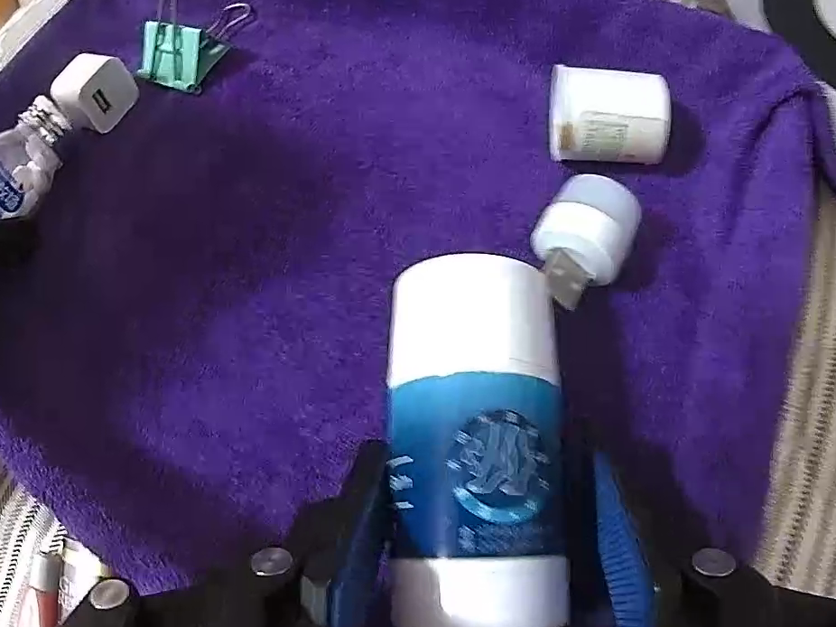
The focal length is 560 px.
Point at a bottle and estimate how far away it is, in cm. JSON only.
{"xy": [478, 558], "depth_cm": 9.0}
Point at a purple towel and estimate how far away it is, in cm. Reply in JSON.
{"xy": [176, 375], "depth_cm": 14.1}
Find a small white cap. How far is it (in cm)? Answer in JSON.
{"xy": [97, 89], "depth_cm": 17.1}
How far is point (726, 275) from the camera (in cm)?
13.3
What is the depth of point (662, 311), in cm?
14.6
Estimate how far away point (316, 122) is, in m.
0.178
